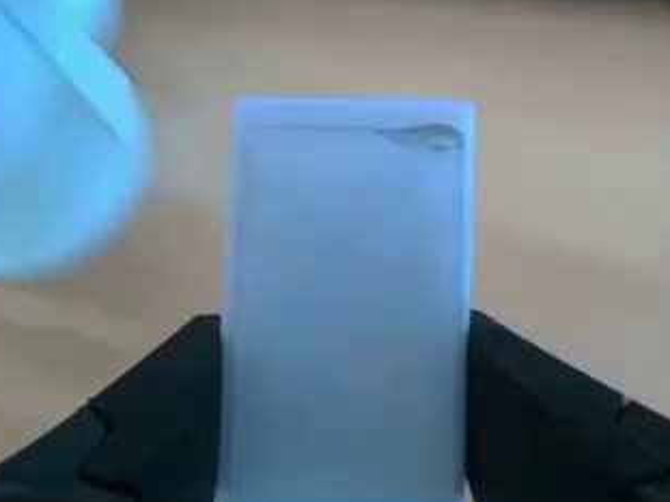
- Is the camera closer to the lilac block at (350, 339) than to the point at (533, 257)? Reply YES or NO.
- YES
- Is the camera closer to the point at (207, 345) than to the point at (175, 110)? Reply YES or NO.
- YES
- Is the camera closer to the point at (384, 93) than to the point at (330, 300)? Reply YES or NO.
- NO
